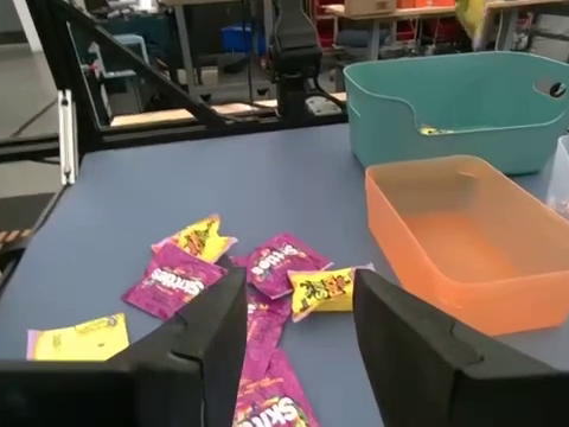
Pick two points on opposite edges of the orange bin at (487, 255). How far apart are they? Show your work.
Actual size ≈ 20.4 cm
Edge pixels: (367, 169), (568, 314)
Size in the image = √((568 - 367)² + (314 - 169)²) = 248 px
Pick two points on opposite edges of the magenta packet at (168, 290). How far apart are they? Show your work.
Actual size ≈ 6.7 cm
Edge pixels: (151, 313), (195, 256)
Size in the image = √((195 - 151)² + (313 - 256)²) = 72 px
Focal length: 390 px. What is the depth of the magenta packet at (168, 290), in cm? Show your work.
Depth = focal length · actual size / size in the image = 390 · 6.7 / 72 = 36.3 cm
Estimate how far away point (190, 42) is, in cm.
254.7
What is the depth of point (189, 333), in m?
0.066
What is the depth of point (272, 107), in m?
0.722
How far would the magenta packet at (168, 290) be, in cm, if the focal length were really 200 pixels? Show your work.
Depth = focal length · actual size / size in the image = 200 · 6.7 / 72 = 18.6 cm
